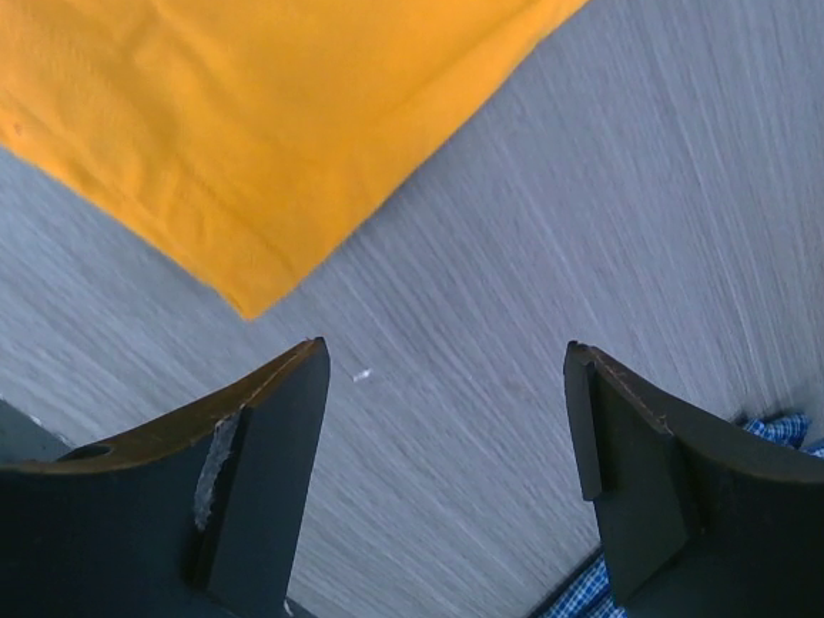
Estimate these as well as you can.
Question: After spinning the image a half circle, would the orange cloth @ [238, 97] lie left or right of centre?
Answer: right

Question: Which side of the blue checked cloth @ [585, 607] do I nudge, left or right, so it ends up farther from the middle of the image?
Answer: left

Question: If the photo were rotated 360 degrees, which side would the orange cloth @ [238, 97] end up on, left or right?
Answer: left

